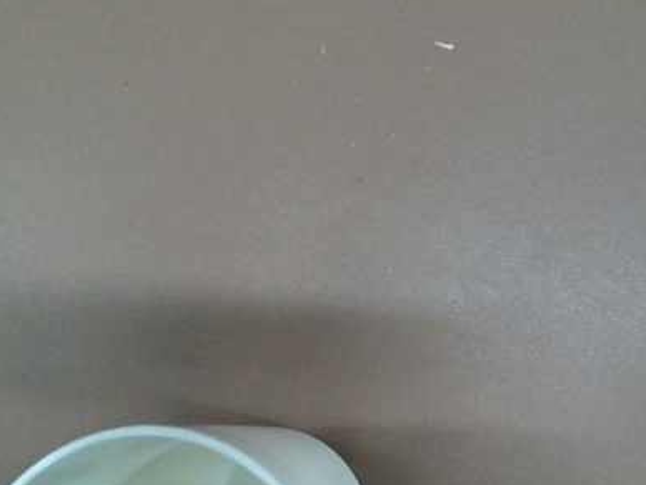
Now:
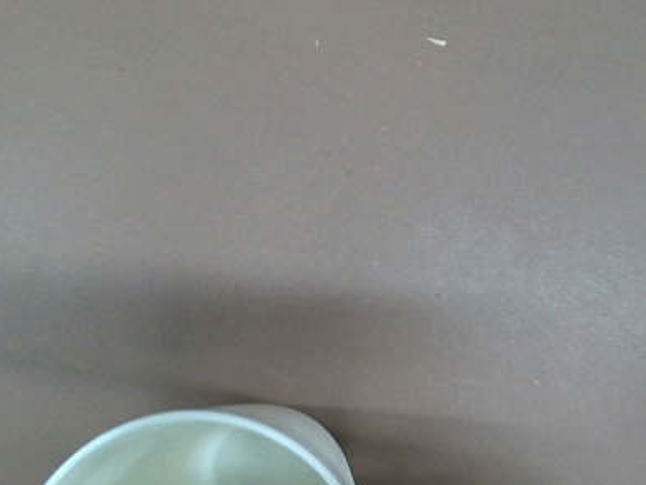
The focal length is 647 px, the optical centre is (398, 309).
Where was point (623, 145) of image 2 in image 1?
[636, 144]
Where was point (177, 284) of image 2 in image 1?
[188, 299]
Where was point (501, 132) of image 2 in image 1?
[513, 135]
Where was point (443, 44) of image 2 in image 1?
[451, 47]
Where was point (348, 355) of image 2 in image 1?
[365, 366]
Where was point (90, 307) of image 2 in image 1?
[100, 325]
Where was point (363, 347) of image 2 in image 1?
[380, 357]
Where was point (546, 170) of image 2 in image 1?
[560, 172]
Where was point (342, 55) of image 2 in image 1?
[348, 62]
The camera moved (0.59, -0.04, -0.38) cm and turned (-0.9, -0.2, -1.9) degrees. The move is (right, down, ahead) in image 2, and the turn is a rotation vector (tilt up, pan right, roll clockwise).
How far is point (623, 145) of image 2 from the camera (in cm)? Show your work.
Same point in image 1: (636, 144)
Lens distortion: small
Corrected for the turn = (636, 144) rotated by (0.9, 0.2, 1.9) degrees = (645, 141)
Disparity in x = 645 - 623 = 22 px
Pixels from centre = 645 - 398 = 247 px
Depth = (focal length · move right - pixels from centre · move ahead) / disparity = (647 · 0.59 - 247 · (-0.38)) / 22 = (381.73 - (-93.86)) / 22 = 475.59 / 22 = 21.6 cm
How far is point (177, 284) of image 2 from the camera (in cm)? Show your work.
Same point in image 1: (188, 299)
Lens distortion: small
Corrected for the turn = (188, 299) rotated by (0.9, 0.2, 1.9) degrees = (191, 282)
Disparity in x = 191 - 177 = 14 px
Pixels from centre = 191 - 398 = -207 px
Depth = (focal length · move right - pixels from centre · move ahead) / disparity = (647 · 0.59 - (-207) · (-0.38)) / 14 = (381.73 - 78.66) / 14 = 303.07 / 14 = 21.6 cm
